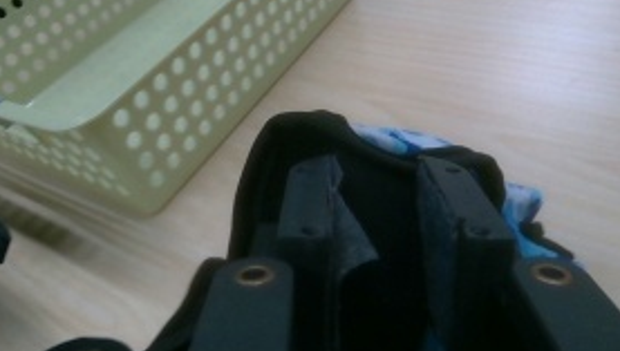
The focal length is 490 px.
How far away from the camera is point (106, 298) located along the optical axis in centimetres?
26.0

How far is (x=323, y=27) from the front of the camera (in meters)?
0.389

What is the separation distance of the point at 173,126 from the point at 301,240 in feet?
0.730

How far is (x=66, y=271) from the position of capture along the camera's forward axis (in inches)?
10.94

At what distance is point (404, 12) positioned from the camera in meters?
0.389

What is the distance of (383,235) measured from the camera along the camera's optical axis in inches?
4.01

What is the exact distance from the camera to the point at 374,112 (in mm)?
315

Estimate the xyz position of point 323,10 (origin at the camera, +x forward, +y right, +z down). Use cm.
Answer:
(38.1, 1.1, -13.1)

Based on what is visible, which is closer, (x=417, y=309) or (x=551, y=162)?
(x=417, y=309)

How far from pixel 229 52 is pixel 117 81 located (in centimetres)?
14.6

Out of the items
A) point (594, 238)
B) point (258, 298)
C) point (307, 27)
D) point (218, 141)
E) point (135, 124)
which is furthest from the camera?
point (307, 27)

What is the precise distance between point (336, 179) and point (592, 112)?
24.1cm

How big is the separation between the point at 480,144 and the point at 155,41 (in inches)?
11.69

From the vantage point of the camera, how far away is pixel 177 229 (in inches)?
11.13

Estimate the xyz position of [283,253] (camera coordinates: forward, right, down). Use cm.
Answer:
(7.3, -0.4, 1.2)

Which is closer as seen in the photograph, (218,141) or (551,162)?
(551,162)

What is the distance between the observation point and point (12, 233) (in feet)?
1.010

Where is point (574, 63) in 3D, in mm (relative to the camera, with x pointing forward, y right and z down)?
(309, 173, -73)

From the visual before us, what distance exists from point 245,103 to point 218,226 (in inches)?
3.68

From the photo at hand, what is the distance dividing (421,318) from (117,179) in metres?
0.217

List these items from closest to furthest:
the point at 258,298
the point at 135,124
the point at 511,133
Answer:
the point at 258,298 < the point at 135,124 < the point at 511,133

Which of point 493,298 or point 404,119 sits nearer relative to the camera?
point 493,298

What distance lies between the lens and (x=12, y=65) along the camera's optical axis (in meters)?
0.383
